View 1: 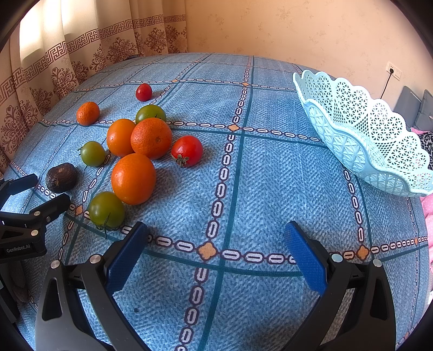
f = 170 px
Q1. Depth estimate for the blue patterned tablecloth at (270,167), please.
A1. Approx. 14.3 centimetres.

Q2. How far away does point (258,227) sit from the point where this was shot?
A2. Approx. 11.2 centimetres.

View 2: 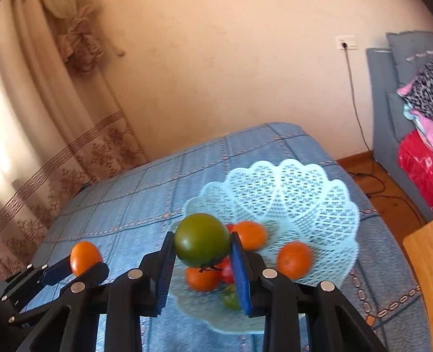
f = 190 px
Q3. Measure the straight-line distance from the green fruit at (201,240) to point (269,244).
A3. Approx. 14.5 centimetres.

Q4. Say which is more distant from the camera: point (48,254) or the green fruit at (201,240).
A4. Point (48,254).

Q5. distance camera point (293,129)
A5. Approx. 43.9 centimetres.

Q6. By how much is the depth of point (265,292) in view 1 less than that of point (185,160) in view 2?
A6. 43.9 centimetres.

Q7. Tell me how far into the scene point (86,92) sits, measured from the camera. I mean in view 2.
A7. Approx. 91.4 centimetres.

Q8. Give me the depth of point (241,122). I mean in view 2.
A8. Approx. 117.0 centimetres.

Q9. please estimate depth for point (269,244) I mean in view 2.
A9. Approx. 21.9 centimetres.

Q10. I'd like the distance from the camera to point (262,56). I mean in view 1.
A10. Approx. 85.3 centimetres.

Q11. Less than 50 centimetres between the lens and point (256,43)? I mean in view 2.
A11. No.

